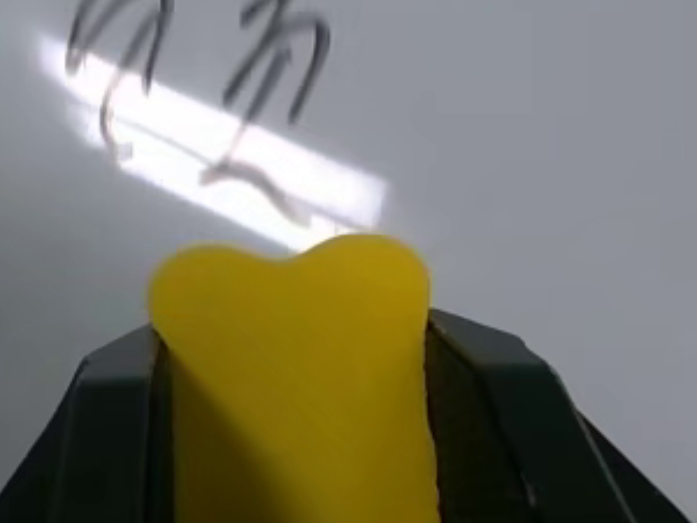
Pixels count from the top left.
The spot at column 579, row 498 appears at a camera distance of 0.07 m.
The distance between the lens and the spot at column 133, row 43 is 0.15 m.
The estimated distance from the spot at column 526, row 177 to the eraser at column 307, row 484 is 0.06 m.
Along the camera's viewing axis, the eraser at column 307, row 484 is 0.09 m out.
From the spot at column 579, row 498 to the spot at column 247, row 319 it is 0.04 m.
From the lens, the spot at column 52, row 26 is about 0.15 m away.
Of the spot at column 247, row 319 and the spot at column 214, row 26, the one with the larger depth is the spot at column 214, row 26.
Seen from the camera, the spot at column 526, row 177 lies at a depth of 0.14 m.
